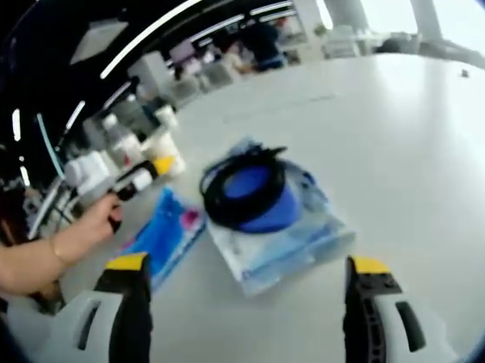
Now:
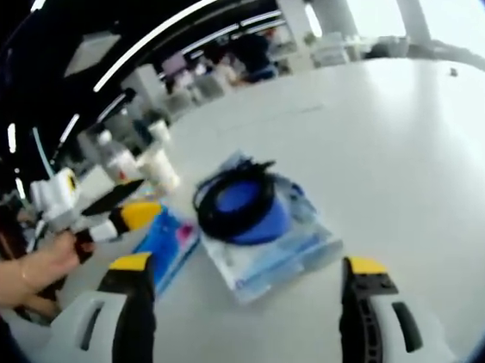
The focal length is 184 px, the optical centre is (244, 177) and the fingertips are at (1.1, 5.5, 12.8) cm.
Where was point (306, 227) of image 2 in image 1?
[317, 217]
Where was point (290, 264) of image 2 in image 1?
[300, 255]
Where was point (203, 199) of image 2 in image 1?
[210, 185]
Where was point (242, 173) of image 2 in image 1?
[252, 158]
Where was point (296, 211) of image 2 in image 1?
[307, 199]
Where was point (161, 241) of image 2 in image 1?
[164, 227]
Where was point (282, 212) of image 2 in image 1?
[292, 200]
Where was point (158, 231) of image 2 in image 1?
[161, 217]
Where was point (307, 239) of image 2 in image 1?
[318, 229]
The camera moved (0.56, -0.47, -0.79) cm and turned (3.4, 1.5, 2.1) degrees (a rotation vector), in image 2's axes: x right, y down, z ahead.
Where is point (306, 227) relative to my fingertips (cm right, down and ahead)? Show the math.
In image 1: (317, 217)
Lens distortion: small
Without the rotation = (317, 217) rotated by (-3.4, -1.5, -2.1) degrees = (314, 225)
Shift in x = 314 - 306 = 8 px, too small to triangulate
Depth by eye ~ 16.8 cm
Right of the camera ~ 6.1 cm
Down from the camera ~ 4.9 cm
Offset = (right, down, depth) - fingertips = (6.1, 4.9, 16.8) - (1.1, 5.5, 12.8) = (5.0, -0.6, 4.0) cm
Between the fingers? no
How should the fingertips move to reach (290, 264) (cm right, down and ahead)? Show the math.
In image 1: (300, 255)
Lens distortion: too large to triangulate
Depth by eye ~ 13.8 cm
Right of the camera ~ 3.8 cm
Down from the camera ~ 7.3 cm
Offset = (right, down, depth) - fingertips = (3.8, 7.3, 13.8) - (1.1, 5.5, 12.8) = (2.7, 1.8, 1.0) cm
Between the fingers? maybe
